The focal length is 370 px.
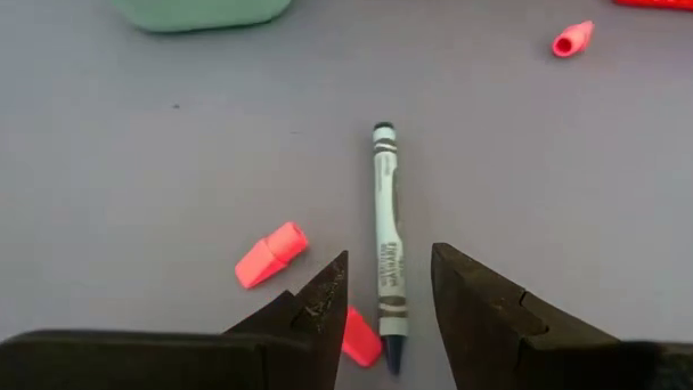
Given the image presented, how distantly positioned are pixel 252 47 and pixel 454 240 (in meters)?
0.134

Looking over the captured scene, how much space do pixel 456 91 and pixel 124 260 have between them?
0.490ft

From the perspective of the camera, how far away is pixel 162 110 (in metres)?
0.163

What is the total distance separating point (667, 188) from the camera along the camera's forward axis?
0.456 feet

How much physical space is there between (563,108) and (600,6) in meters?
0.086

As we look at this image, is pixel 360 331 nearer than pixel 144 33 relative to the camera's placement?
Yes

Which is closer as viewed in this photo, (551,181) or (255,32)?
(551,181)

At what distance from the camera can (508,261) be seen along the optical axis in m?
0.125

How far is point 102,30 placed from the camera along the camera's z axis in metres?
0.192

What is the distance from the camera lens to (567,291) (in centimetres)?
11.9

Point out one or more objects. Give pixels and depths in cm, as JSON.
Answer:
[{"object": "blue-green crayon", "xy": [386, 234], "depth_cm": 12.6}]

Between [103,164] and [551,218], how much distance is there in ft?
0.572

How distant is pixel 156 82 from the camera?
172mm

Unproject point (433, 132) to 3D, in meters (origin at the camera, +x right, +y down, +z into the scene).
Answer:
(0.036, -0.026, 0.154)

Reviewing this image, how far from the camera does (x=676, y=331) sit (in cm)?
11.3

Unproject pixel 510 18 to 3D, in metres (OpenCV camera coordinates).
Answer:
(0.086, -0.093, 0.194)

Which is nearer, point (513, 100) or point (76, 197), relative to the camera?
point (76, 197)

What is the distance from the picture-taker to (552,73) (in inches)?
6.77
